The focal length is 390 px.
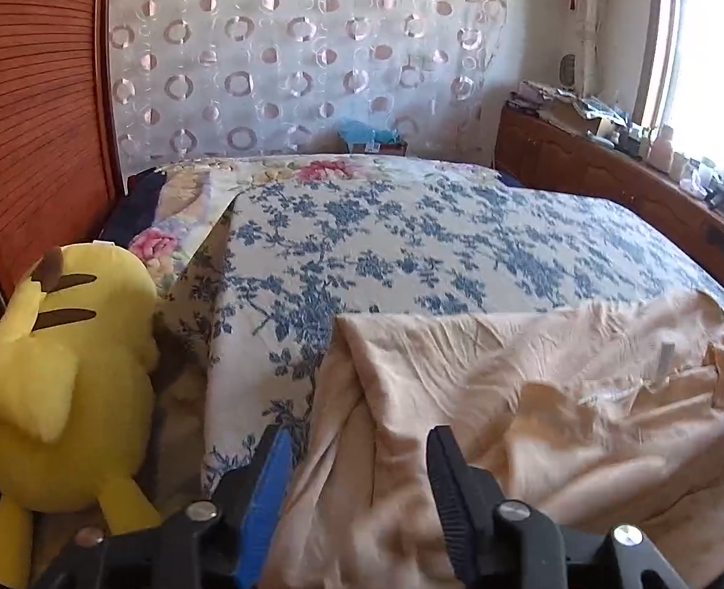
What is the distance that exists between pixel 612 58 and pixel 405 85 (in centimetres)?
126.8

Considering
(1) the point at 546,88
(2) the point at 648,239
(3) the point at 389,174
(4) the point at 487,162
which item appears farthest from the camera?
(4) the point at 487,162

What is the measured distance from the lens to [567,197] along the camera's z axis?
59.6cm

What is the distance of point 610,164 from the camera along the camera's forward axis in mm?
1477

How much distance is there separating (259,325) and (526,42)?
2597 millimetres

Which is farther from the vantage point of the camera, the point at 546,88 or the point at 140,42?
the point at 546,88

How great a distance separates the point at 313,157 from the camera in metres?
1.46

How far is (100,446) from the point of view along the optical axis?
0.31m

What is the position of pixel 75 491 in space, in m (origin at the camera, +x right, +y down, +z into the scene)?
(-0.289, 0.187, 0.276)

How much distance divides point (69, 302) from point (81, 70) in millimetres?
836

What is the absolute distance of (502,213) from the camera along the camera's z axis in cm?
48.1

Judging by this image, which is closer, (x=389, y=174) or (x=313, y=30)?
(x=389, y=174)

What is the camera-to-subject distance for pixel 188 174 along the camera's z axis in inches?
45.99

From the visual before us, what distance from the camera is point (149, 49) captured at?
1518mm

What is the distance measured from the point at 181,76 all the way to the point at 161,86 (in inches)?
4.48

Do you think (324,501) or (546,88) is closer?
(324,501)

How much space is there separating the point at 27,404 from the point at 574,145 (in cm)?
216.4

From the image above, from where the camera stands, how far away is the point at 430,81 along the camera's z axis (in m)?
2.00

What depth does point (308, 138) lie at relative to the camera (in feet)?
6.77

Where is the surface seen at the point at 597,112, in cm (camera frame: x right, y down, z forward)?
(115.4, -94.0, 154.5)

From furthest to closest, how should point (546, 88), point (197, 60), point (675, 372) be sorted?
1. point (546, 88)
2. point (197, 60)
3. point (675, 372)

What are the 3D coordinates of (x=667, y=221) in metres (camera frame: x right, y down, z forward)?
(1.230, -0.337, 1.219)

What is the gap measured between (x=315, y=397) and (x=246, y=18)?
6.877 feet
